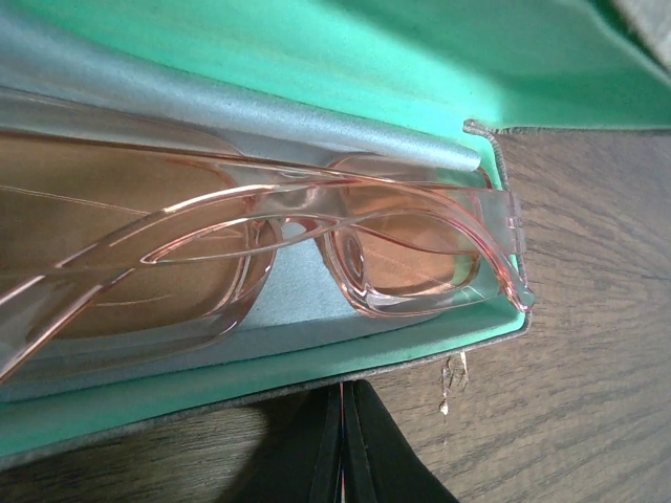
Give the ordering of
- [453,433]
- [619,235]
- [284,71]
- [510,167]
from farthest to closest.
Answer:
[619,235]
[510,167]
[453,433]
[284,71]

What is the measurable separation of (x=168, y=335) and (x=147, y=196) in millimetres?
26

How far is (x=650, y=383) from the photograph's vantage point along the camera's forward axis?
233 mm

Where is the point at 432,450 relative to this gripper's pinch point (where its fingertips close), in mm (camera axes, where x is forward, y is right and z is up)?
(24, 26, -22)

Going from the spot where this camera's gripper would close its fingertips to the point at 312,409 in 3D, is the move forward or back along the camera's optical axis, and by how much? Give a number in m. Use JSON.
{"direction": "back", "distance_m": 0.018}

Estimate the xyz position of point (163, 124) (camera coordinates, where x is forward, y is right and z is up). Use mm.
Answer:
(77, -33, 25)

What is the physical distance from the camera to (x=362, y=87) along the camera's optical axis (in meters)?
0.10

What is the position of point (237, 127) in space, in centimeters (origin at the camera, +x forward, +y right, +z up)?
(8.5, -2.1, 2.7)

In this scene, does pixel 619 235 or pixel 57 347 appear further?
pixel 619 235

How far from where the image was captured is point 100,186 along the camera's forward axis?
70 millimetres

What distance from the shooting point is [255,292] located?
86 mm

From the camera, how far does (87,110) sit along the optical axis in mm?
69

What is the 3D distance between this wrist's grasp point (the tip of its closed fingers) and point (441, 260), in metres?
0.05

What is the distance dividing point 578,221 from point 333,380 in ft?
0.58

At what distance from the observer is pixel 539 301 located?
17.1 cm

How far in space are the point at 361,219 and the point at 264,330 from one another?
0.122 feet

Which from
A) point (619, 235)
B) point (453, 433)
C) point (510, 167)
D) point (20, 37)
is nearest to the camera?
point (20, 37)

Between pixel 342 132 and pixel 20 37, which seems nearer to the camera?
pixel 20 37

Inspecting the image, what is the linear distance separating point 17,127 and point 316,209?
5.6 cm

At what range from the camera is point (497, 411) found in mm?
141

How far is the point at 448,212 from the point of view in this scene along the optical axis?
0.12 meters

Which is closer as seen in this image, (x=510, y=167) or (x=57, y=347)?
(x=57, y=347)

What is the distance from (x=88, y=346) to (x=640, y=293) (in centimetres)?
28.6

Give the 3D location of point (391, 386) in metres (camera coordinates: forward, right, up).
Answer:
(0.114, 0.014, -0.036)

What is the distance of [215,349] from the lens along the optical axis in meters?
0.08

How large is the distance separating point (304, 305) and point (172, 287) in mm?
29

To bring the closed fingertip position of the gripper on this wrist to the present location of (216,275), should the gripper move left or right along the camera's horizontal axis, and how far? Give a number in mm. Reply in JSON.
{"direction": "left", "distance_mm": 25}
